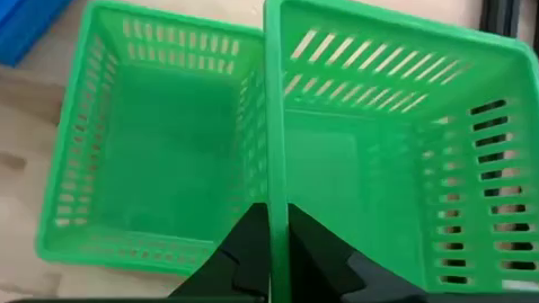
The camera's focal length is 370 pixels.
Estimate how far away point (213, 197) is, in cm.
26.2
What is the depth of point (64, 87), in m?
0.263
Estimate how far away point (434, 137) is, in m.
0.196
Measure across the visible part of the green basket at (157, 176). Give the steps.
Actual size ≈ 15.0 cm
Edge pixels: (141, 270), (191, 18)
Size in pixels = sqrt((191 - 141)^2 + (270 - 18)^2) = 257 px
